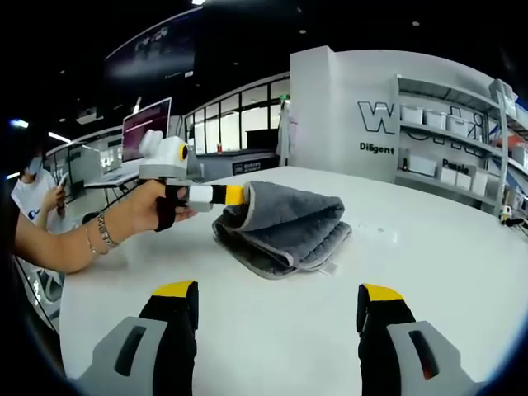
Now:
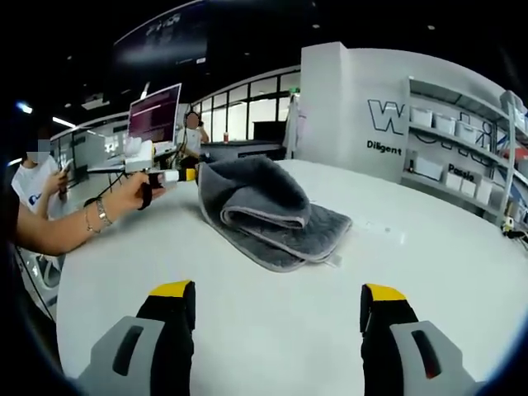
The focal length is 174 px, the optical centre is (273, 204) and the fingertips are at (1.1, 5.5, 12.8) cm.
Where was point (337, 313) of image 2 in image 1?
[333, 318]
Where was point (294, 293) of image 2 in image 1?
[290, 301]
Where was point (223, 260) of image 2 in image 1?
[221, 269]
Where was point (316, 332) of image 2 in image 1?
[313, 337]
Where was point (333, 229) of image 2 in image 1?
[329, 237]
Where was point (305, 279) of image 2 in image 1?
[302, 287]
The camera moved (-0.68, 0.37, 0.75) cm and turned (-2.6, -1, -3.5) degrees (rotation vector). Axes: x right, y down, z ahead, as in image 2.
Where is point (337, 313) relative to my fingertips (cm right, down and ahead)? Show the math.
Same point in image 1: (333, 318)
Lens distortion: too large to triangulate
Estimated depth: about 15.7 cm
Right of the camera: about 7.1 cm
Down from the camera: about 12.2 cm
Offset = (right, down, depth) - fingertips = (7.1, 12.2, 15.7) - (1.1, 5.5, 12.8) = (6.0, 6.7, 2.9) cm
Between the fingers? no
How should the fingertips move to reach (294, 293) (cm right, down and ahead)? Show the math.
Same point in image 1: (290, 301)
Lens distortion: too large to triangulate
Estimated depth: about 18.8 cm
Right of the camera: about 2.5 cm
Down from the camera: about 10.7 cm
Offset = (right, down, depth) - fingertips = (2.5, 10.7, 18.8) - (1.1, 5.5, 12.8) = (1.4, 5.2, 6.0) cm
Between the fingers? no
